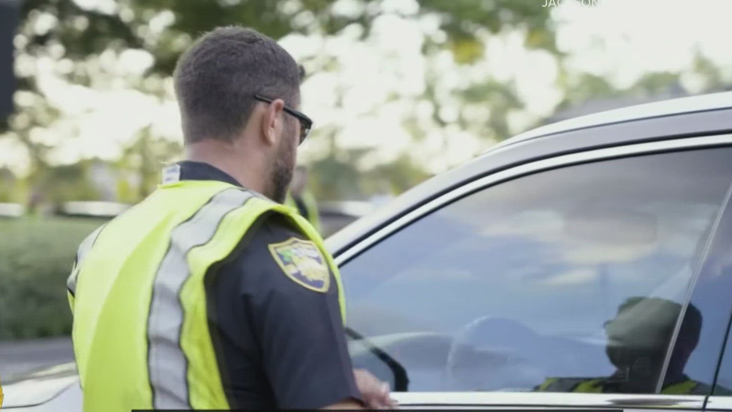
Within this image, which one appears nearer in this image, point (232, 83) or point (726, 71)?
point (232, 83)

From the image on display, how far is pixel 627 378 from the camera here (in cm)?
192

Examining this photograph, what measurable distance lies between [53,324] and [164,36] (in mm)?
5061

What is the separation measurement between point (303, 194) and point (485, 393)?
805 cm

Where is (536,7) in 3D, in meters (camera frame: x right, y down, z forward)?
(2.34, -2.73, 13.07)

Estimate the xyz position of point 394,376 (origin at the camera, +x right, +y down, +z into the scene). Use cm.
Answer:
(6, 38, 215)

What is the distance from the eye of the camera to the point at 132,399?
1439mm

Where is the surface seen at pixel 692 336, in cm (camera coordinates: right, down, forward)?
(63, 25, 184)

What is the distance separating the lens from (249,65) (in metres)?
1.57

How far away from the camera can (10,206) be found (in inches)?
1455

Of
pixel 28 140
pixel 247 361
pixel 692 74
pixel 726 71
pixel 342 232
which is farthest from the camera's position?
pixel 28 140

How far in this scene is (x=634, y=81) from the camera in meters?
22.8

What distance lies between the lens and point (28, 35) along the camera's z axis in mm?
15301

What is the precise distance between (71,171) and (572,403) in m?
51.5

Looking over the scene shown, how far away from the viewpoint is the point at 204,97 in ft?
5.19

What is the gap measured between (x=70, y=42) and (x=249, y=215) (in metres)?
14.7

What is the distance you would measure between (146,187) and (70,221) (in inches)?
371

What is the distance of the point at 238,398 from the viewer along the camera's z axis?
1.44 meters

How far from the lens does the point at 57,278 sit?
37.0 feet

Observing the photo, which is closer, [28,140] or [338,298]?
[338,298]

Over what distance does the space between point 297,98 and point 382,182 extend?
4940 cm

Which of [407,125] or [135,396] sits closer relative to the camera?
[135,396]

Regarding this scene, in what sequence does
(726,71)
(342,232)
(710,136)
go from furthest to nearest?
(726,71)
(342,232)
(710,136)
